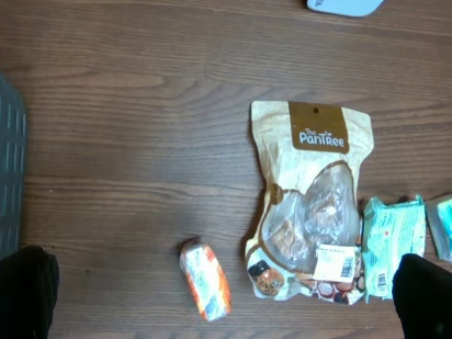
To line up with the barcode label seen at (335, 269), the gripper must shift right.
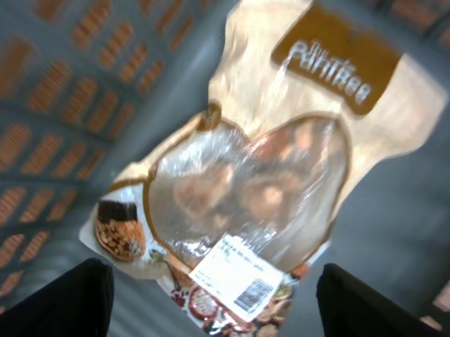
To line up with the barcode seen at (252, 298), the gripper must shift right.
